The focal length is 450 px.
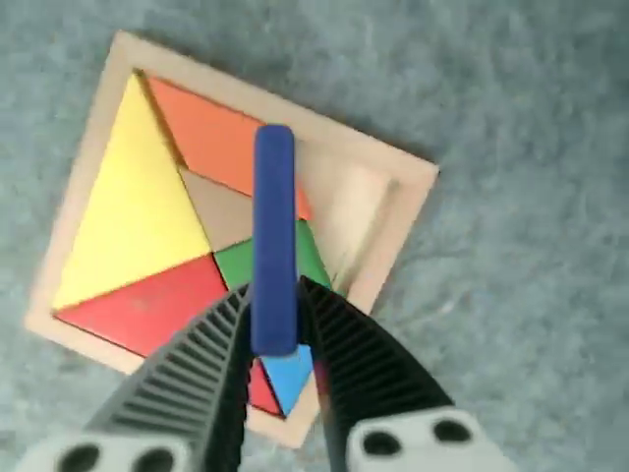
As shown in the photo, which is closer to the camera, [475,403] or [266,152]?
[266,152]

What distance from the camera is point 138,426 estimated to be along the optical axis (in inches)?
3.05

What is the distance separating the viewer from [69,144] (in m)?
0.160

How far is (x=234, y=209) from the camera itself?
0.152 m

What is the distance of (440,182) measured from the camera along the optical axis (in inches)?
5.93

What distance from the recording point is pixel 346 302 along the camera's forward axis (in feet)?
0.371

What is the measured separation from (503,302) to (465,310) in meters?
0.013

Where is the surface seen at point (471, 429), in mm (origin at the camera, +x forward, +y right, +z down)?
(74, 27, 32)

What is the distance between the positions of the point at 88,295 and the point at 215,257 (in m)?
0.050

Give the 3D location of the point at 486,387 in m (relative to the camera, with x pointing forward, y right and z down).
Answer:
(0.163, 0.066, 0.057)

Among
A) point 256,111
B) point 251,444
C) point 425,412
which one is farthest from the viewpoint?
point 251,444

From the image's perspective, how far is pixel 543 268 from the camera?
154 mm

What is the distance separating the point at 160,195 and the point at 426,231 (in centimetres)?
9.2

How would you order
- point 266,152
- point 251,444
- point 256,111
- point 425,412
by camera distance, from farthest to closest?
point 251,444 → point 256,111 → point 266,152 → point 425,412

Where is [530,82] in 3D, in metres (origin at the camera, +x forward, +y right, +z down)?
(0.141, 0.071, -0.047)

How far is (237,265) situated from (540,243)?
10.3 cm

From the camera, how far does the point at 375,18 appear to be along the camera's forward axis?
14.2 centimetres

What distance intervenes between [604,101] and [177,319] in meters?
0.158

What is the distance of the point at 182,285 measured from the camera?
0.518 feet

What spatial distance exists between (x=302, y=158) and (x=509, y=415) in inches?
4.72

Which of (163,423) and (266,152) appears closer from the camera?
(163,423)

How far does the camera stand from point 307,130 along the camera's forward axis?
0.482 feet
